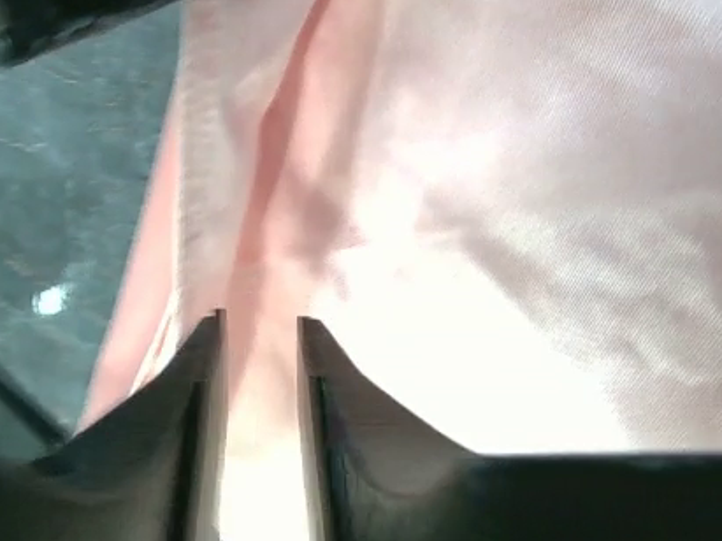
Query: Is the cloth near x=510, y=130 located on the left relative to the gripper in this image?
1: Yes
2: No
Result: 2
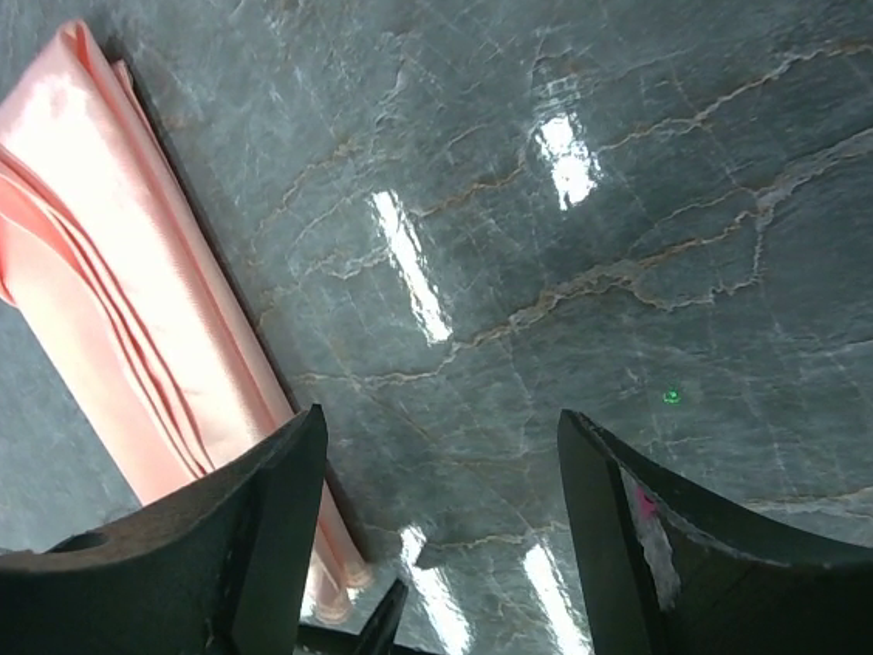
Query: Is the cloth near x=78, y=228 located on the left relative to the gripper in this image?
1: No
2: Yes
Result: 2
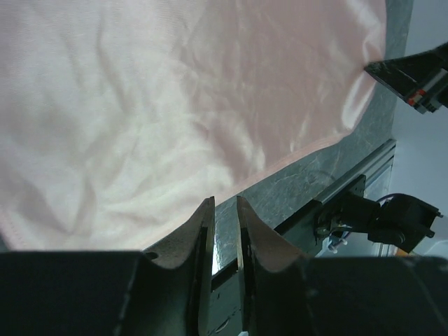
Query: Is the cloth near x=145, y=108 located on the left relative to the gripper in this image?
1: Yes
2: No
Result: 1
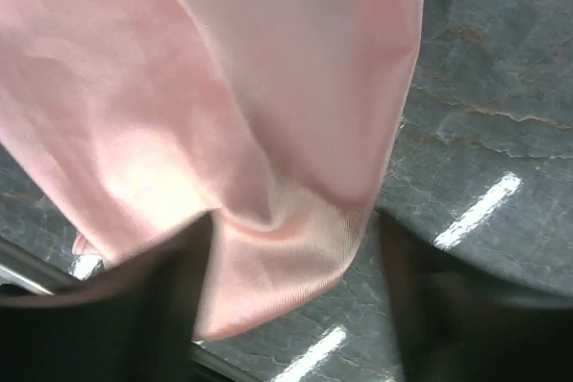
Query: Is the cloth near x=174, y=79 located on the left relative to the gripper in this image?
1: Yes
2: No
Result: 1
